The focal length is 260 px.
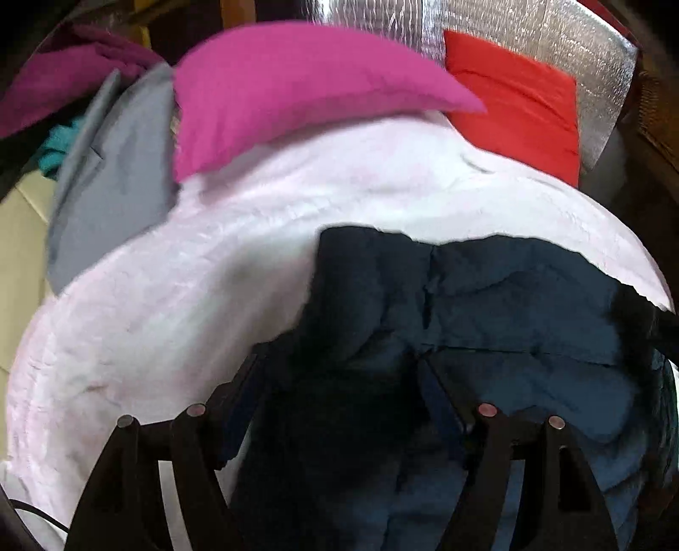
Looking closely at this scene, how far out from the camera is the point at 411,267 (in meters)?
0.15

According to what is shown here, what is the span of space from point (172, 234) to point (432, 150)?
35.7 centimetres

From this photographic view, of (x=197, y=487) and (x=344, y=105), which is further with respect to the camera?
(x=344, y=105)

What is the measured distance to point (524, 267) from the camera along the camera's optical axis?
0.14 meters

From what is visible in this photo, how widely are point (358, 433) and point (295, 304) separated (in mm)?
117

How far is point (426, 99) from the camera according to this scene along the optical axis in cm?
25.0

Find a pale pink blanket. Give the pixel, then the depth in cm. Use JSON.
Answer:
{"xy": [211, 263], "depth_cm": 22.8}

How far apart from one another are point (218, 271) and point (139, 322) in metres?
0.10

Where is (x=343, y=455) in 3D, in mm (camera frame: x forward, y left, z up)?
(99, -2, -73)

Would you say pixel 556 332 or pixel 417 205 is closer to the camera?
pixel 556 332

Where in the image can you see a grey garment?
(114, 178)

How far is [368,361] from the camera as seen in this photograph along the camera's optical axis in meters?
0.12

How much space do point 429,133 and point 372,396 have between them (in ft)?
1.17

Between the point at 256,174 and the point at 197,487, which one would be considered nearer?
the point at 197,487

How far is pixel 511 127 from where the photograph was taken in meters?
0.39

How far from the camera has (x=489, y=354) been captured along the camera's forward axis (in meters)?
0.12

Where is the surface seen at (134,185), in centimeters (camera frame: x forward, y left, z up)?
(25.8, 28.5, 14.7)

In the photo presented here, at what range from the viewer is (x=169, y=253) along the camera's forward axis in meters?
0.25

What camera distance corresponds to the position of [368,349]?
12.8 centimetres

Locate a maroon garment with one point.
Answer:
(63, 71)

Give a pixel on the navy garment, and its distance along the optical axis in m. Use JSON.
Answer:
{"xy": [509, 296], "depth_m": 0.134}
